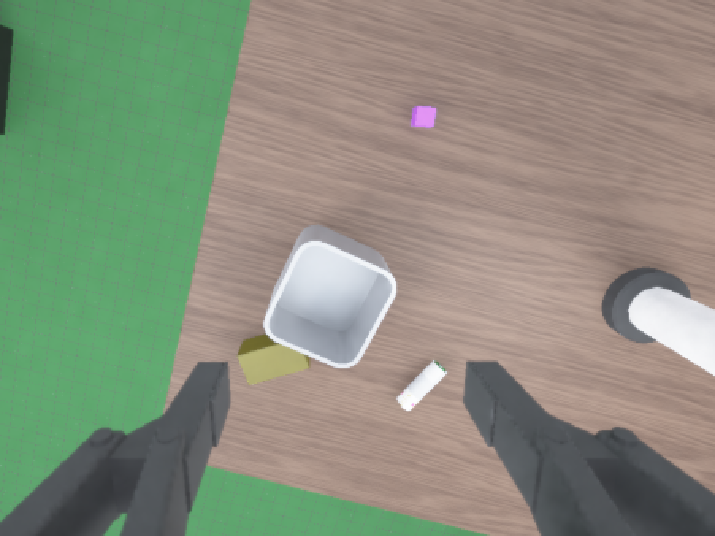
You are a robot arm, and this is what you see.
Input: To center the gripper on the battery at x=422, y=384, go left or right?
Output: Right
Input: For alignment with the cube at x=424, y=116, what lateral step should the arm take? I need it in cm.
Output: Right by 10.8 centimetres
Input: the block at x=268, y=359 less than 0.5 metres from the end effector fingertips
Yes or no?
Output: Yes
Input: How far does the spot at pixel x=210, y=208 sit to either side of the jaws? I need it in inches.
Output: Left by 5.2 inches
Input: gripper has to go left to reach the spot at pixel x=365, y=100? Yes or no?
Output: No
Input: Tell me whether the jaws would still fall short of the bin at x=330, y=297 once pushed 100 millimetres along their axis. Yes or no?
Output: Yes
